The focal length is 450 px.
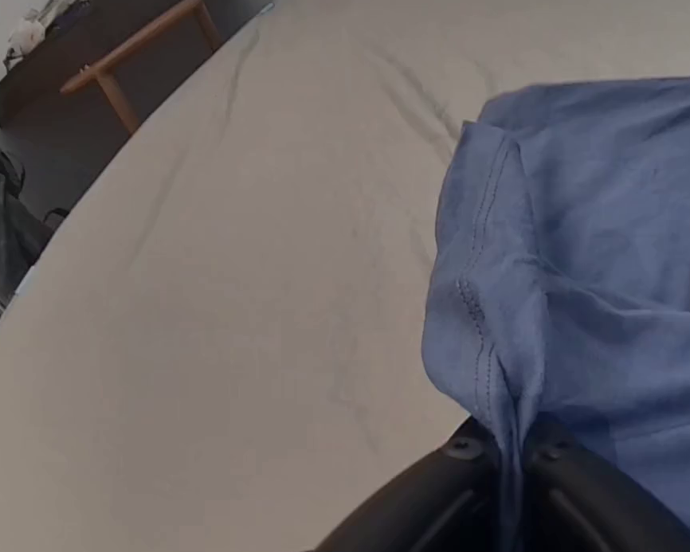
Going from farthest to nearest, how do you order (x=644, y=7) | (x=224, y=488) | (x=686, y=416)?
1. (x=644, y=7)
2. (x=224, y=488)
3. (x=686, y=416)

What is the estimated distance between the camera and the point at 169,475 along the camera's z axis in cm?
28.1

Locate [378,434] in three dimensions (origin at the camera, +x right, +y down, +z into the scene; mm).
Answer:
(13, 84, 234)

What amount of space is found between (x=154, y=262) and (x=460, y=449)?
0.410 metres

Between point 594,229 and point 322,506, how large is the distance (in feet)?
0.731

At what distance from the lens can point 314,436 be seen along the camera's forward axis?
0.251 m

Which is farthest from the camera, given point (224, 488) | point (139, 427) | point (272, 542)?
point (139, 427)

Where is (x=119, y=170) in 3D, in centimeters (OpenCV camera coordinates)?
(-36.3, -14.7, 66.4)

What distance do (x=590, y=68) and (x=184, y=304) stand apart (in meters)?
0.416

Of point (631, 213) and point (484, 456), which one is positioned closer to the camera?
point (484, 456)

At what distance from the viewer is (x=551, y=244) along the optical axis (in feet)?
0.814

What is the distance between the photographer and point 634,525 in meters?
0.058

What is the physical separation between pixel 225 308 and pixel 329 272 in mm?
91

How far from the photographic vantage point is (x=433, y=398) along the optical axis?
23.1cm

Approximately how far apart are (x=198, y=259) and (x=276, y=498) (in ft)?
0.753

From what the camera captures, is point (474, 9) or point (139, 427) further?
point (474, 9)

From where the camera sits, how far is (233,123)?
1.848 ft

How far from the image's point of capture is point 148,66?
3.353 feet

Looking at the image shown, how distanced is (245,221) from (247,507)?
241 millimetres

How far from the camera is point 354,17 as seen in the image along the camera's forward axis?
67.5cm

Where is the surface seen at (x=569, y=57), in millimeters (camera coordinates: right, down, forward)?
(207, -215, 365)

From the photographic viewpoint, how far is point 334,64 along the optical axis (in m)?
0.560

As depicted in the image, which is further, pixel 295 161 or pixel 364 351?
pixel 295 161
